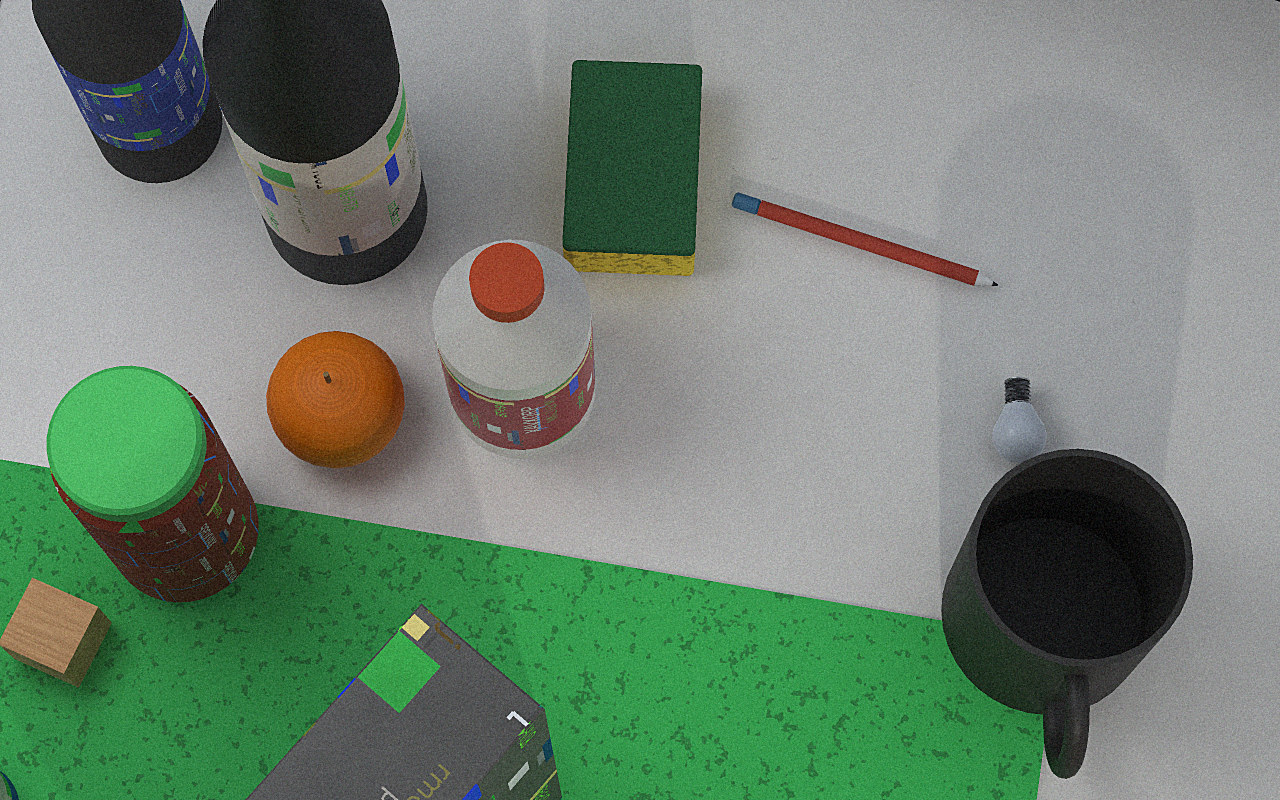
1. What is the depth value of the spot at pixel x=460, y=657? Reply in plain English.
That's 0.98m.
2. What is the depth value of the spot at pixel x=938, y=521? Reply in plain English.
That's 1.22m.
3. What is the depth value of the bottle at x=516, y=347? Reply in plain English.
That's 1.11m.
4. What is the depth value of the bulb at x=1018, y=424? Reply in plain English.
That's 1.21m.
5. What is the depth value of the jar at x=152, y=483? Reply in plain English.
That's 1.07m.
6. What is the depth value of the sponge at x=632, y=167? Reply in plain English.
That's 1.23m.
